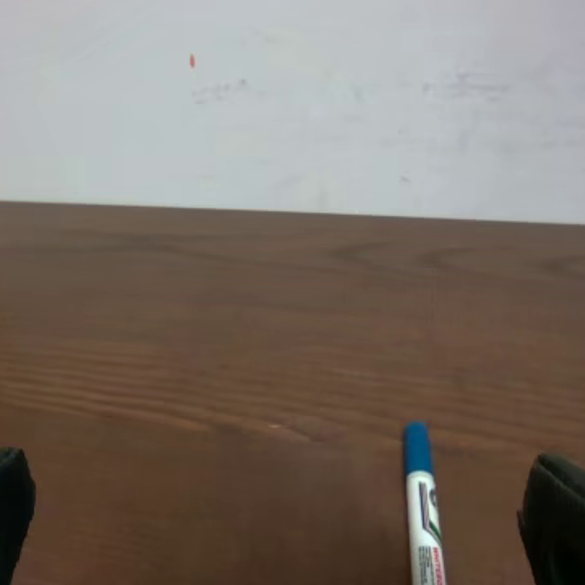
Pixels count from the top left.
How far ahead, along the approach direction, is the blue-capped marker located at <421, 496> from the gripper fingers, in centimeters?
12.3 centimeters
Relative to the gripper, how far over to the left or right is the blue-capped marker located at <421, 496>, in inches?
3.0 inches to the right
